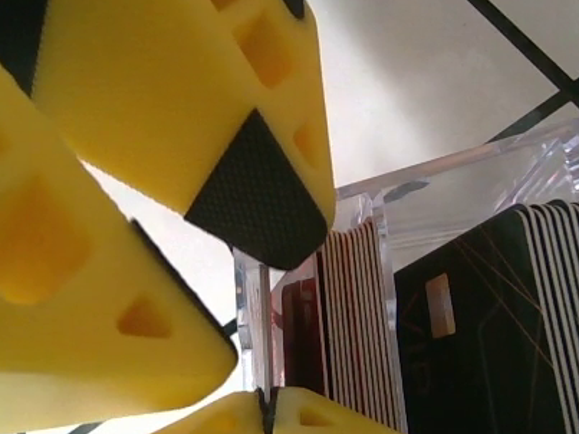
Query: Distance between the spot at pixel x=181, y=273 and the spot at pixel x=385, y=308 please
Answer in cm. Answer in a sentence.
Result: A string stretched from the spot at pixel x=181, y=273 to the spot at pixel x=385, y=308 would measure 9.2 centimeters.
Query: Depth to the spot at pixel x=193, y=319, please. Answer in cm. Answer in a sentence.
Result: In this image, the depth of the spot at pixel x=193, y=319 is roughly 6.4 centimeters.
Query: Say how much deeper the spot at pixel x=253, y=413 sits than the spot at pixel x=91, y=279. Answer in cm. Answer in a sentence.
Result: Taking the spot at pixel x=91, y=279 as the reference, the spot at pixel x=253, y=413 is farther away by 2.6 centimeters.
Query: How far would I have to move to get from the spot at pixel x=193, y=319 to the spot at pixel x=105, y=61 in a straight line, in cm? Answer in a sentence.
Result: The distance from the spot at pixel x=193, y=319 to the spot at pixel x=105, y=61 is 4.5 centimeters.
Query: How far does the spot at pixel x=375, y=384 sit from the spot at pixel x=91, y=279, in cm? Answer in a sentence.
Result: From the spot at pixel x=91, y=279 to the spot at pixel x=375, y=384 it is 6.3 centimeters.
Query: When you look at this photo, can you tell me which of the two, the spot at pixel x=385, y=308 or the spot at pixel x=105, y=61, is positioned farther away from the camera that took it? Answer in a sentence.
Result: From the camera's viewpoint, the farther of the spot at pixel x=385, y=308 and the spot at pixel x=105, y=61 is the spot at pixel x=385, y=308.
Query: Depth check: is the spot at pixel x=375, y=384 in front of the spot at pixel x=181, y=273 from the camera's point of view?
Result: yep
